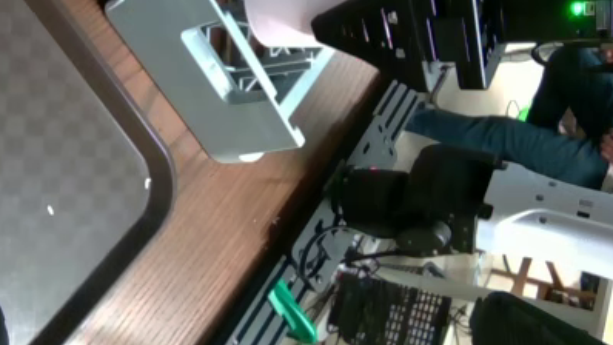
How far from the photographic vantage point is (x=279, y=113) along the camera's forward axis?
0.338 m

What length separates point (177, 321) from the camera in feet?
1.327

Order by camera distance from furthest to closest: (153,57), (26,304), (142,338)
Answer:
(142,338)
(153,57)
(26,304)

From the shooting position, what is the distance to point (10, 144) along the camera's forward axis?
0.288 metres

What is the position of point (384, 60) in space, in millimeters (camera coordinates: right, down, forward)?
(43, -64, 289)

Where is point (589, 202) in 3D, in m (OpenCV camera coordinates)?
(0.211, 0.022, 0.411)

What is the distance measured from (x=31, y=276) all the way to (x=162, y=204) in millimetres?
105

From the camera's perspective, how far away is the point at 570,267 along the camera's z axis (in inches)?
16.71

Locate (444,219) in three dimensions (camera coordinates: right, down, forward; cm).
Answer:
(11.3, 3.9, 44.4)

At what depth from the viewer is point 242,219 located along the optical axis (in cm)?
45.5

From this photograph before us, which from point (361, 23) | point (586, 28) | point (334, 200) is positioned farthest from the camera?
point (334, 200)

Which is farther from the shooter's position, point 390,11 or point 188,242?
point 188,242

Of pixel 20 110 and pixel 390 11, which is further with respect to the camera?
pixel 20 110

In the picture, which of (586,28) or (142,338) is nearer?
(586,28)

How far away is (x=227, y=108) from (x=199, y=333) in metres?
0.197

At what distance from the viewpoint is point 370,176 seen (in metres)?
0.506

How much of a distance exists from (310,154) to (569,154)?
1.211 metres

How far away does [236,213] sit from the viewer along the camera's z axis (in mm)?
449

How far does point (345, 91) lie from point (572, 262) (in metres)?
0.271

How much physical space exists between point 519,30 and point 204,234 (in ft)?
0.913

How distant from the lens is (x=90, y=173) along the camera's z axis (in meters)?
0.332

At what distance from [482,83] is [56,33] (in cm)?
25.9

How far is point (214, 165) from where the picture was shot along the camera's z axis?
425 millimetres
